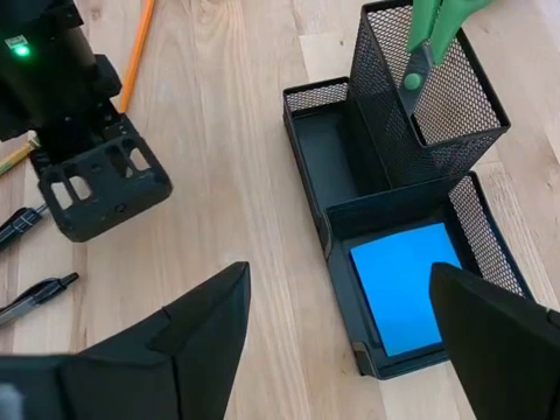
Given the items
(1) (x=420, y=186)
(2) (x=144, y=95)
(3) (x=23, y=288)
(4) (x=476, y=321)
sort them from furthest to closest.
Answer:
(2) (x=144, y=95) → (3) (x=23, y=288) → (1) (x=420, y=186) → (4) (x=476, y=321)

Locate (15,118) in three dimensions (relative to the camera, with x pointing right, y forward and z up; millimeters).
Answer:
(-131, 194, 46)

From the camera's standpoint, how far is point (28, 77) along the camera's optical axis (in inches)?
7.06

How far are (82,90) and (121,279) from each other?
132mm

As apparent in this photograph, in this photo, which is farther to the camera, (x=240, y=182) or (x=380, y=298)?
(x=240, y=182)

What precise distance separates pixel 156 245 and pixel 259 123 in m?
0.13

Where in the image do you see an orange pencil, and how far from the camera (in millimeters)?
[139, 48], 337 millimeters

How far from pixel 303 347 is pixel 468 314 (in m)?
0.19

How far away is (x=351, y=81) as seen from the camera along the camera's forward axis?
0.28 m

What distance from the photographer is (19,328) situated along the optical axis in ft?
0.86

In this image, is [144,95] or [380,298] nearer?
[380,298]

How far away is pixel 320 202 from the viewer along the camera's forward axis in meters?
0.29

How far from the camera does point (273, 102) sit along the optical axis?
32.0 cm

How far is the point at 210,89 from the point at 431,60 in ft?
0.60

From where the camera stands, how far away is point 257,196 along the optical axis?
291mm

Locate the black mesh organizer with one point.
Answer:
[313, 153]

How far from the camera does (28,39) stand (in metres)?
0.17

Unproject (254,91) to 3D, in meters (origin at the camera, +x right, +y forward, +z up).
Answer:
(-0.021, 0.324, 0.101)

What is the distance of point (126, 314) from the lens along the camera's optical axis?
26.3cm
